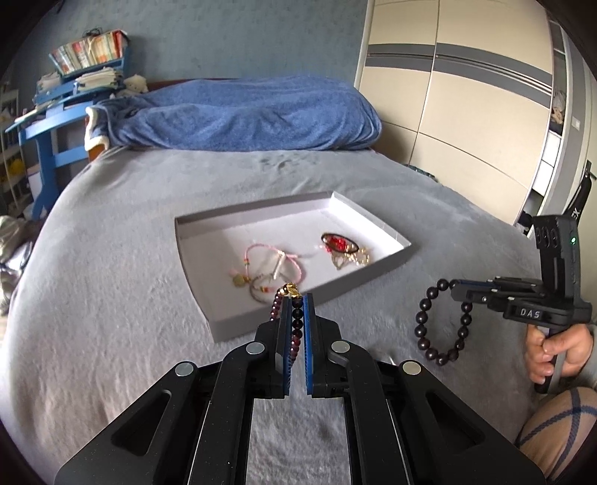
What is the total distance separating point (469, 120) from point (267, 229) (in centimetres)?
145.4

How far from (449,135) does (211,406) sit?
5.410 ft

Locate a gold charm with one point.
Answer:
(292,290)

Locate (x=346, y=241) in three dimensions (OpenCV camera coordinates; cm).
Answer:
(7.3, -0.8, 34.7)

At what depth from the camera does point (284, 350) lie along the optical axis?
8.0cm

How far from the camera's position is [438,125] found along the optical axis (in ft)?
3.826

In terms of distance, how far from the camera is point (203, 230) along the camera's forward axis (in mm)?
318

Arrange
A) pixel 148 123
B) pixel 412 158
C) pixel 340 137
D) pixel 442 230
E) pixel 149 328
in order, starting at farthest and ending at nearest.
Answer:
pixel 412 158 > pixel 340 137 > pixel 148 123 > pixel 442 230 > pixel 149 328

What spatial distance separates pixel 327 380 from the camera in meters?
0.066

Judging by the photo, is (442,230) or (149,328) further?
(442,230)

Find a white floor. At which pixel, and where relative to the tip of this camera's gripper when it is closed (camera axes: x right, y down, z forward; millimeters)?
(193,257), offset (-135, -20, 146)

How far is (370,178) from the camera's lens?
0.694m

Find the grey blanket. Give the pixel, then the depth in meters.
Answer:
[111,280], 0.214 meters

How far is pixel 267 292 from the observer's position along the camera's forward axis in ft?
0.818

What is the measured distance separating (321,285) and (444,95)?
1625 millimetres

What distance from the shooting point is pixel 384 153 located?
1.669 m

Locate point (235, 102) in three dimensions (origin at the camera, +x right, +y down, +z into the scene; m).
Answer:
(-0.297, -0.682, 0.901)

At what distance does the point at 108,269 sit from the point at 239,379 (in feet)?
0.934

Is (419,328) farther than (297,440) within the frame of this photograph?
Yes

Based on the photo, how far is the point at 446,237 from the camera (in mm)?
432

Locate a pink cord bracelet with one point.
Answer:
(274, 265)
